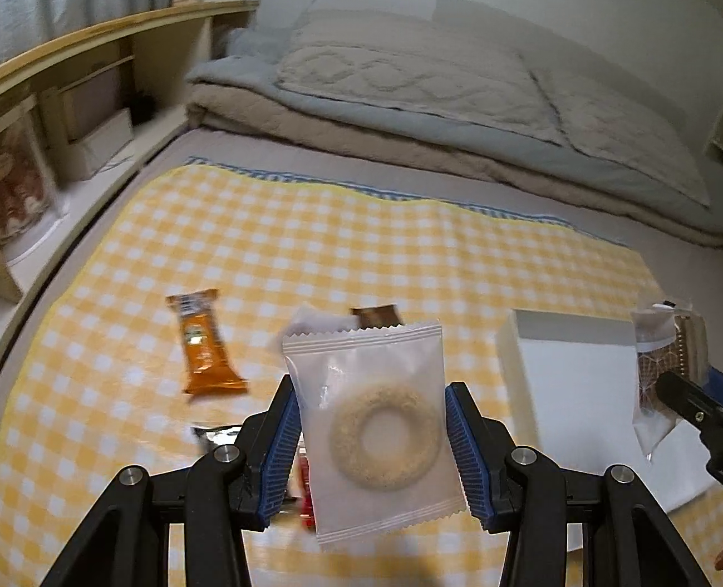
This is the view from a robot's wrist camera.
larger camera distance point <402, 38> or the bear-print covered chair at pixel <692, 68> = Not in frame.
point <345, 187> distance to camera = 55.7 cm.
brown bar in view = Yes.
sensor-to-point <316, 224> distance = 48.6 cm.
